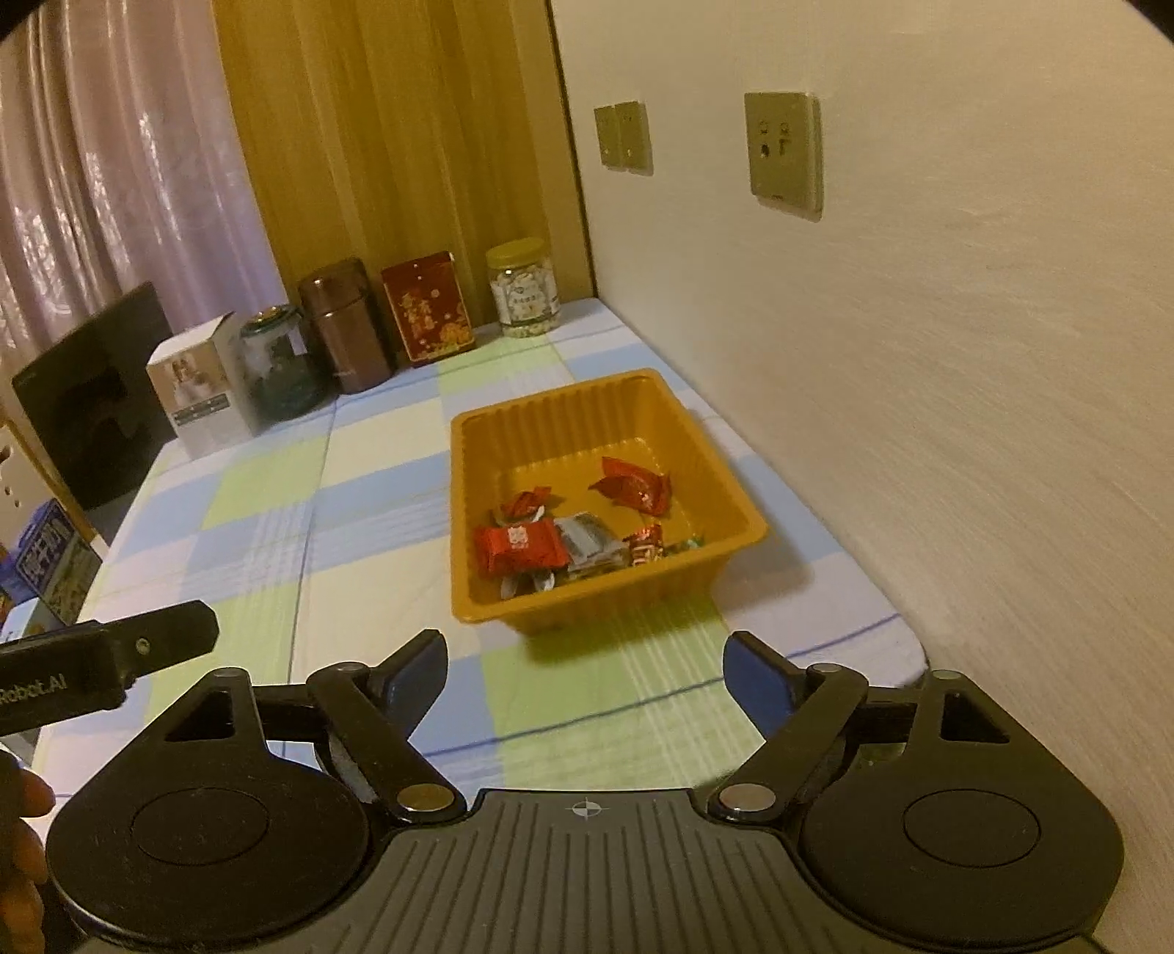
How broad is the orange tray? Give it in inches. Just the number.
8.5
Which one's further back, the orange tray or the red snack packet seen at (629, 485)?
orange tray
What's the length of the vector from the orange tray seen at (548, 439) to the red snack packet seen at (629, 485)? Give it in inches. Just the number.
4.8
